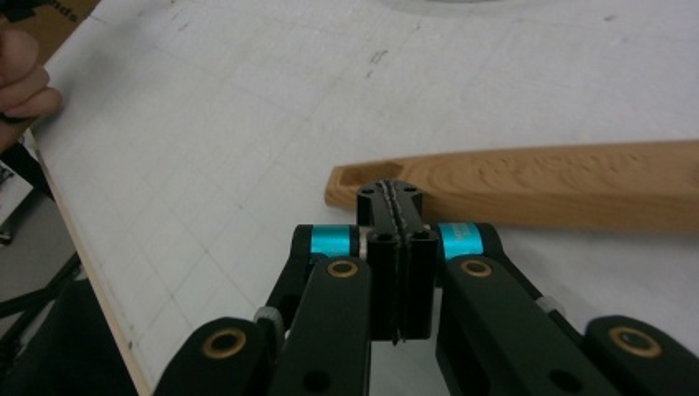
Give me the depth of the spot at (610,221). 8.5 cm
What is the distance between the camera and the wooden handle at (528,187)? 9.3 cm
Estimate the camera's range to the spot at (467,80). 12.9 cm
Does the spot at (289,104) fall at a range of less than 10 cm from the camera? No
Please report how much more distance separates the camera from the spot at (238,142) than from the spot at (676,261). 9.4 cm
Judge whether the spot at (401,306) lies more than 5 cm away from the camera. Yes
